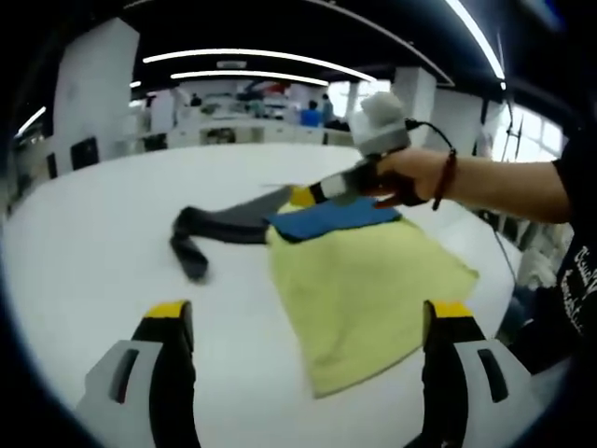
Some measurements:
The garment at column 364, row 271 is less than 500 millimetres from camera, true? yes
How far into the scene is the spot at column 367, row 240, counting from the camera, in millimeters? about 348 millimetres
Let me know the depth of the spot at column 206, row 249. In millimeters, please. about 276 millimetres
depth check: the spot at column 349, row 352 beyond the spot at column 439, row 255? no
Please tell me the depth of the spot at column 174, row 125 as seen from the camera. In millimeters, please. about 1690 millimetres
